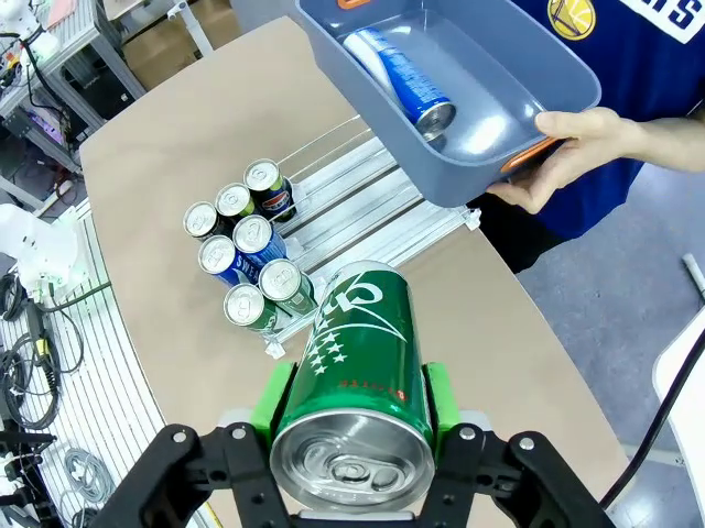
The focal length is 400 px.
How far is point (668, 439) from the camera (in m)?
1.225
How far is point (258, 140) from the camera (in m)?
0.697
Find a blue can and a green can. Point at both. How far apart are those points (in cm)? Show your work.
Blue can: pixel (256, 237), depth ≈ 48.6 cm
Green can: pixel (350, 448), depth ≈ 10.0 cm
Offset in the image plane ≈ 15.1 cm
Depth offset = 48.6 - 10.0 = 38.6 cm
Straight-line distance = √(offset in the image plane² + depth offset²) = √(15.1² + 38.6²) = 41.4 cm
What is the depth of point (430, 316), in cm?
57.3
